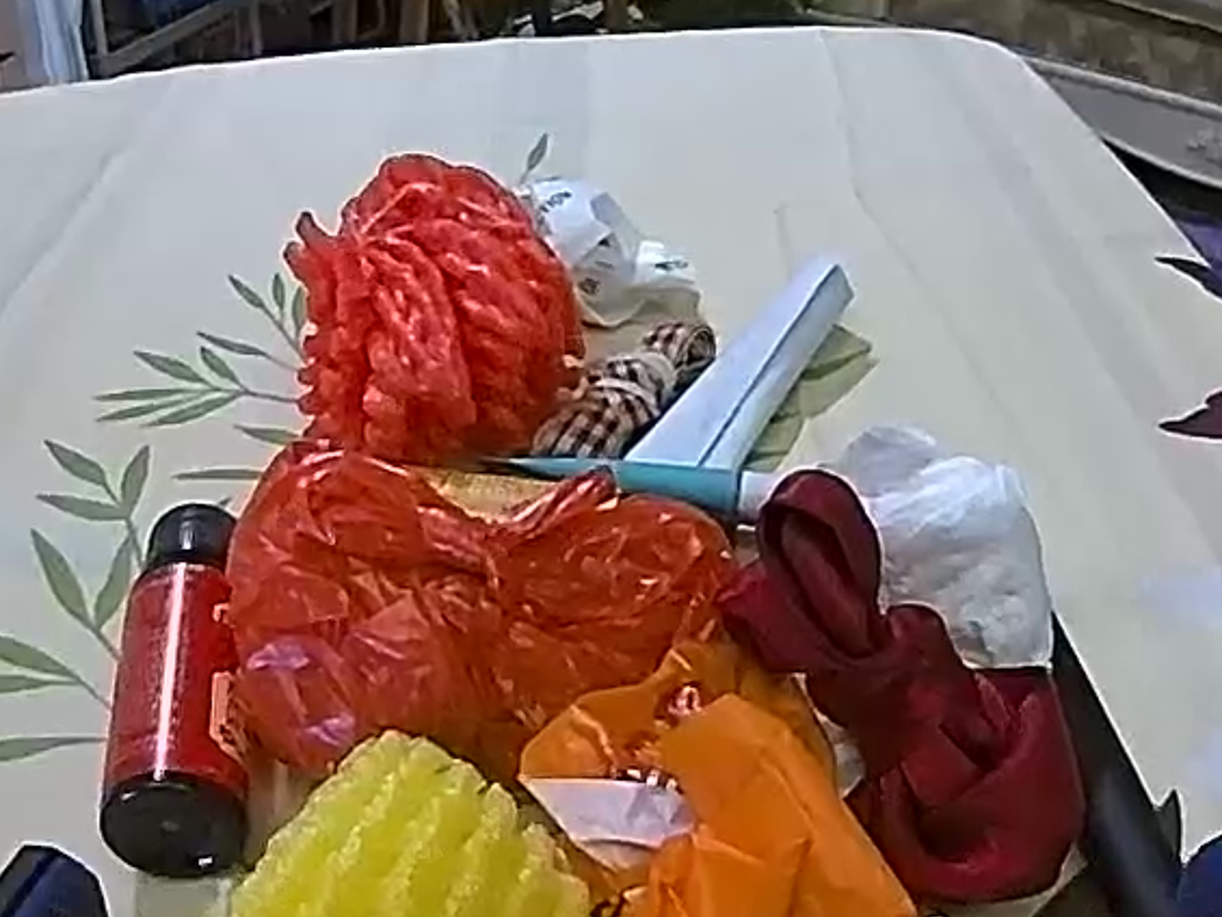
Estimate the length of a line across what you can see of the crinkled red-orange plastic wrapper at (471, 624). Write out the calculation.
Physical size ≈ 6.8 cm
Edges: (230, 602), (673, 644)
Size in pixels = √((673 − 230)² + (644 − 602)²) = 445 px
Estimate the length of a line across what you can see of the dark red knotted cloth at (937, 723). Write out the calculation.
Physical size ≈ 6.9 cm
Edges: (779, 488), (1046, 883)
Size in pixels = √((1046 − 779)² + (883 − 488)²) = 477 px
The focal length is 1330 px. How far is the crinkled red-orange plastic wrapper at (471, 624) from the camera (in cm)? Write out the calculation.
Depth = focal length × physical size / size in pixels = 1330 × 6.8 / 445 = 20.3 cm
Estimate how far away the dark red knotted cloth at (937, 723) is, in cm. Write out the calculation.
Depth = focal length × physical size / size in pixels = 1330 × 6.9 / 477 = 19.2 cm
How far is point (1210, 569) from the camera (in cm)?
24.5
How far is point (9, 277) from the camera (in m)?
0.35
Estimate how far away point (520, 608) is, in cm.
19.9
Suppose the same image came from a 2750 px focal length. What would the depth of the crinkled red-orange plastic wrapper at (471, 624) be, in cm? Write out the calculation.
Depth = focal length × physical size / size in pixels = 2750 × 6.8 / 445 = 42.0 cm
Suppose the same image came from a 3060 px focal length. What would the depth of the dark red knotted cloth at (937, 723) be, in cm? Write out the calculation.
Depth = focal length × physical size / size in pixels = 3060 × 6.9 / 477 = 44.3 cm
